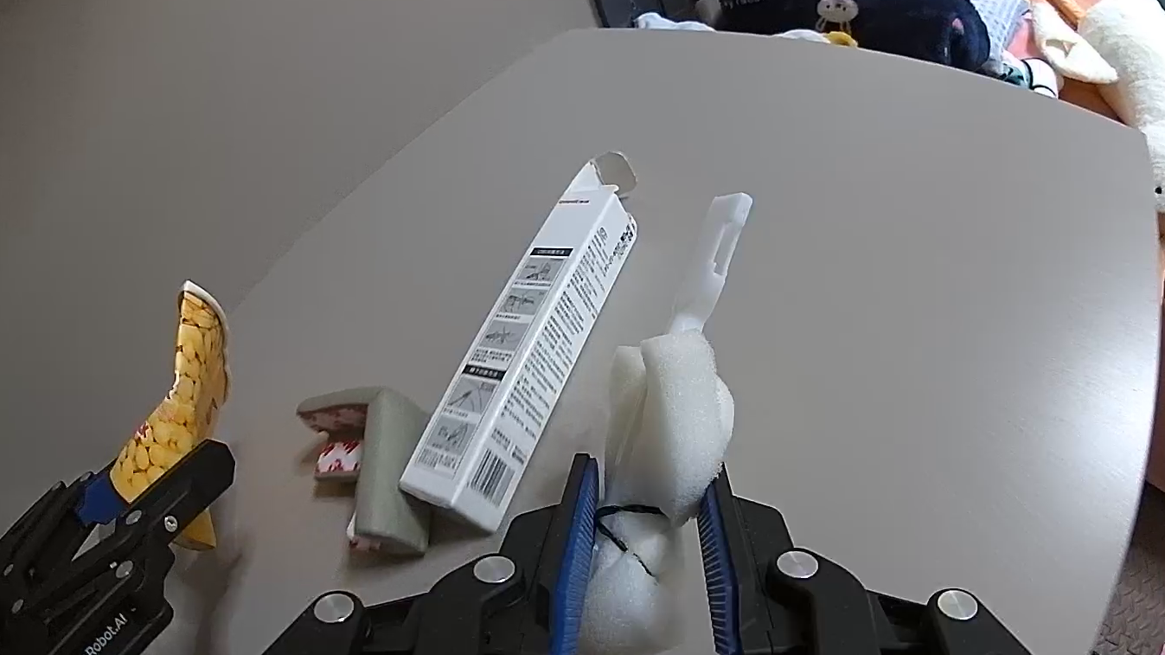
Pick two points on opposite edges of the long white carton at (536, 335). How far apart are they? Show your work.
Real span: about 3.6 cm
Opposite edges: (490, 312), (577, 355)
Span in the image = sqrt((577 - 490)^2 + (355 - 312)^2) = 97 px
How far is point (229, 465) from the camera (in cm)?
14.0
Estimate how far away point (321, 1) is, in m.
0.275
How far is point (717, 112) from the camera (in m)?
0.286
